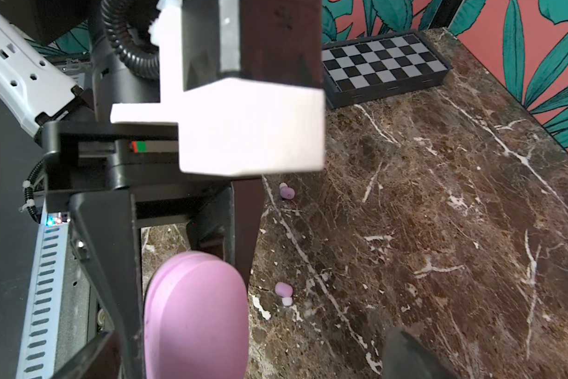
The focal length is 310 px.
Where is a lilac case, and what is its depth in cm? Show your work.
Location: (195, 340)
Edges: (144, 340), (248, 340)
Size in the image = 248 - 144 = 104 px
Actual size ≈ 4.1 cm
Distance = focal length × actual size / size in the image = 310 × 4.1 / 104 = 12.2 cm
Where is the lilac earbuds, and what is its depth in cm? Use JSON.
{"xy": [283, 291], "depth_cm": 37.6}
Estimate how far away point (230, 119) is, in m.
0.068
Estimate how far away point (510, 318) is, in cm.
37.9
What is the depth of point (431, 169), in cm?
50.1
